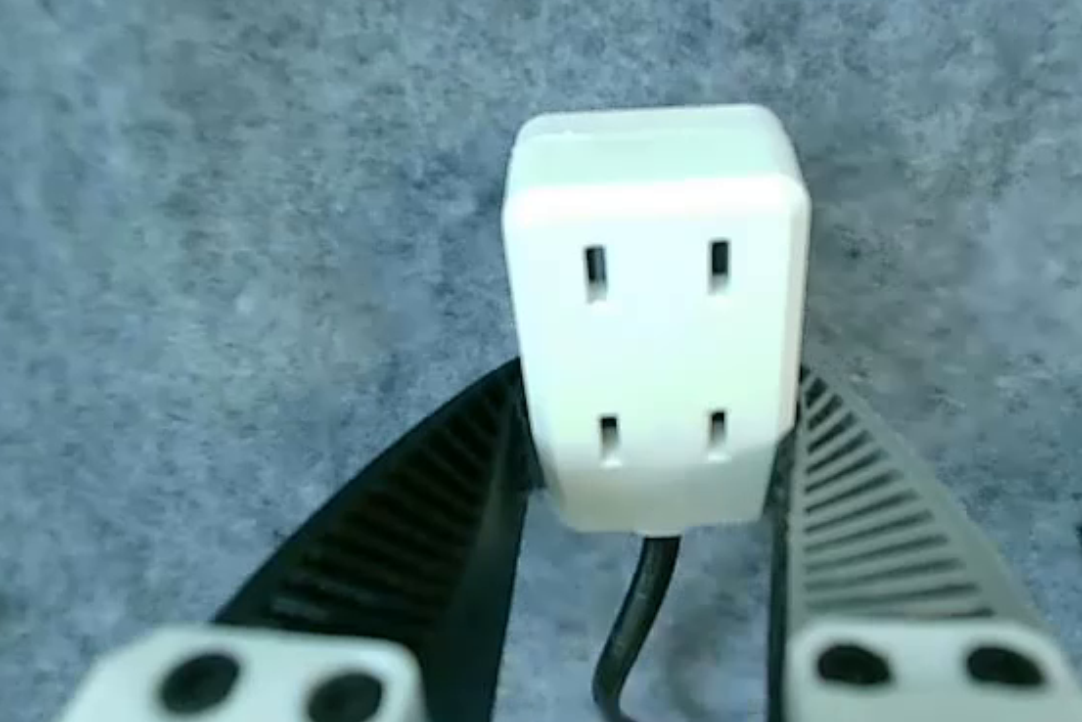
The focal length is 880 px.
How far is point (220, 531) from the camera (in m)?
0.152
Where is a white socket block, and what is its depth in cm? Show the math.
Position in the image: (654, 222)
Endpoints: (518, 327), (801, 315)
Apparent size = √((801 − 518)² + (327 − 315)²) = 283 px
Actual size ≈ 3.2 cm
Depth = focal length × actual size ÷ apparent size = 880 × 3.2 ÷ 283 = 10.0 cm
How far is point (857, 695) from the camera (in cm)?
7.1
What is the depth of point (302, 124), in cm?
11.9
